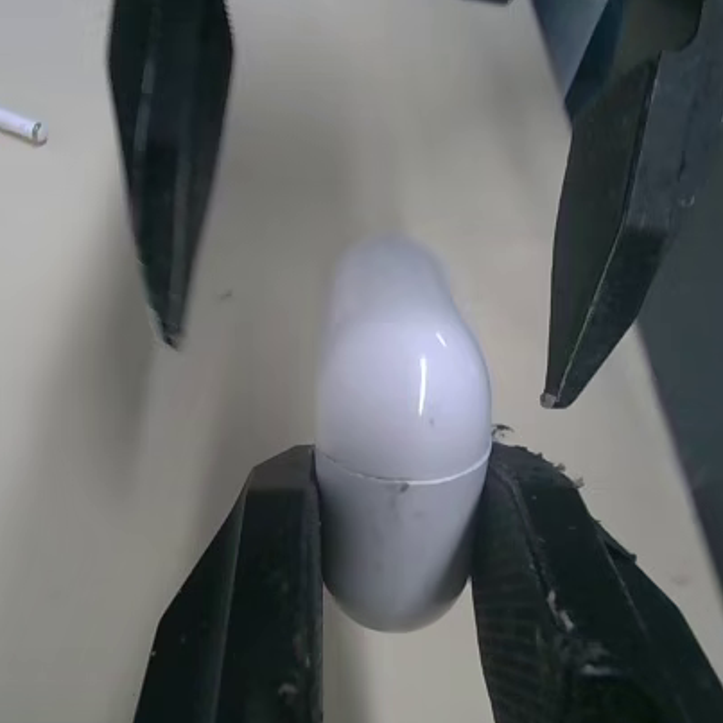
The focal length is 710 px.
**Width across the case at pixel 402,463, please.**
0.8 in

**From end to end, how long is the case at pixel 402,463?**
2.0 in

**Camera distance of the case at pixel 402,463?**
2.9 in

